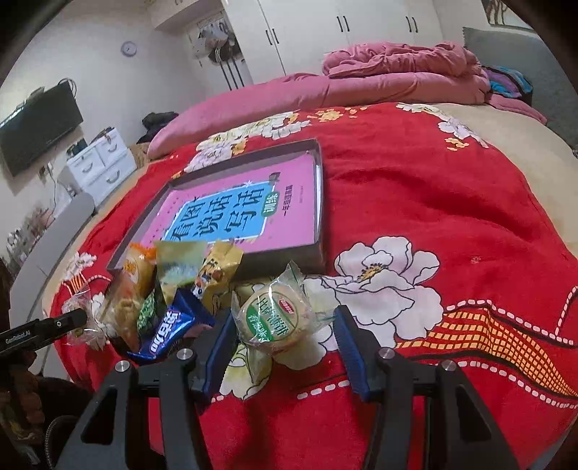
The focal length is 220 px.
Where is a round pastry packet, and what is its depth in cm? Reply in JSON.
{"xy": [271, 311], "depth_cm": 10.7}
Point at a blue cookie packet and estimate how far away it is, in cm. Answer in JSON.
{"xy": [170, 333], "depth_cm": 12.2}
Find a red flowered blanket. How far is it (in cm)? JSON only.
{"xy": [415, 203], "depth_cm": 20.9}
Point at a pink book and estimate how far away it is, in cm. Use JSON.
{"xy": [235, 213], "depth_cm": 27.8}
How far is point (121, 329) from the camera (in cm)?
15.5
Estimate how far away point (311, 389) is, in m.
0.117
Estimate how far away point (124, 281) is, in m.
0.182
